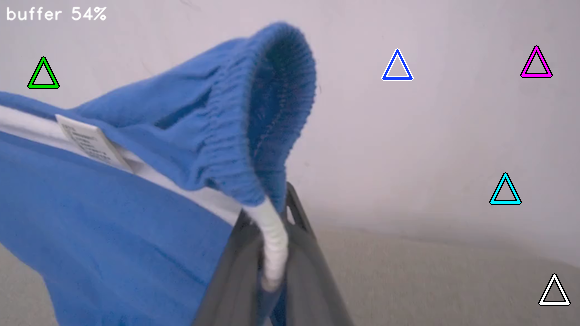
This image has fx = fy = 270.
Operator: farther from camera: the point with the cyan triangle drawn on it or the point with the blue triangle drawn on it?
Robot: point with the cyan triangle drawn on it
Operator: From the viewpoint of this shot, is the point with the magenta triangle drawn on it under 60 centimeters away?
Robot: Yes.
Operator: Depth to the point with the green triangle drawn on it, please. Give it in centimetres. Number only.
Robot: 48.1
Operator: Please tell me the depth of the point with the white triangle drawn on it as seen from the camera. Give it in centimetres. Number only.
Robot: 37.5
